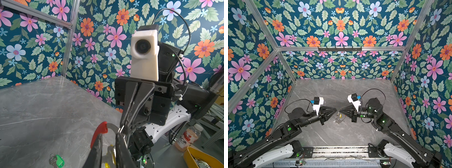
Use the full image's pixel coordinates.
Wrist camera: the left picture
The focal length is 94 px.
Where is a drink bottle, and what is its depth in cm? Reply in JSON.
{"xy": [188, 138], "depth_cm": 58.1}
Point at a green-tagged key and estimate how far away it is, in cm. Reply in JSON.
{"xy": [58, 160], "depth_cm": 34.6}
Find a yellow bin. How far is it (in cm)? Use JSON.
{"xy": [199, 156], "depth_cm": 59.5}
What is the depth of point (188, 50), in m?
0.541
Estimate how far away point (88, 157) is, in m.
0.061
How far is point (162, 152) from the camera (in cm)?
55.6
